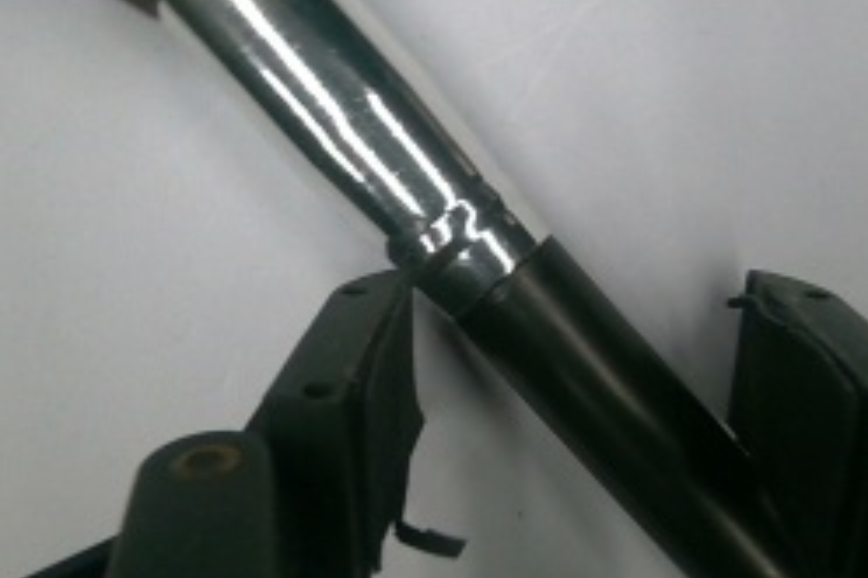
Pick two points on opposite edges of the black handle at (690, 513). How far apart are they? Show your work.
Real size ≈ 1.4 cm
Opposite edges: (659, 542), (747, 463)
Size in pixels = √((747 - 659)² + (542 - 463)²) = 118 px
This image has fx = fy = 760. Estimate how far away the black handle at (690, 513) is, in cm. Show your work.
Distance = focal length · real size / size in pixels = 760 · 1.4 / 118 = 9.0 cm
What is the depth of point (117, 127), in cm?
10.2
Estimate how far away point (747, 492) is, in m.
0.090
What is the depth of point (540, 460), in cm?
10.7
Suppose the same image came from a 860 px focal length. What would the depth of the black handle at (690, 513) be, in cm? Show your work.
Distance = focal length · real size / size in pixels = 860 · 1.4 / 118 = 10.2 cm
